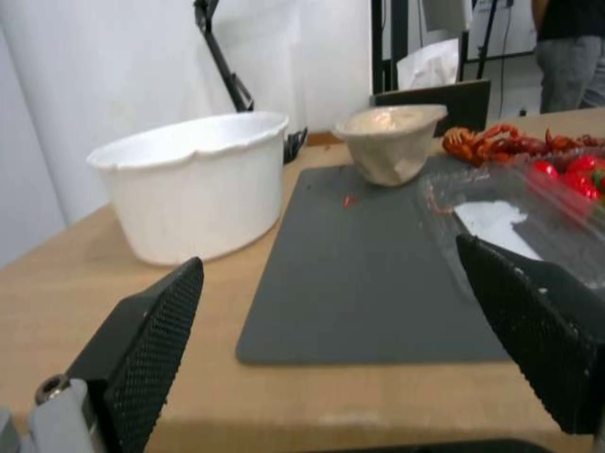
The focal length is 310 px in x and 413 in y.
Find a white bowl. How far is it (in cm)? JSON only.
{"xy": [195, 182], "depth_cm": 28.4}
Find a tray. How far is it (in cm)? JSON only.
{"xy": [524, 207], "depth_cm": 30.5}
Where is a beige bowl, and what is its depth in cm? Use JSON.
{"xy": [391, 142], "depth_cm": 37.4}
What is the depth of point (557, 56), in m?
1.57
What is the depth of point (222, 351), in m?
0.22
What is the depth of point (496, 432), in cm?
14.9
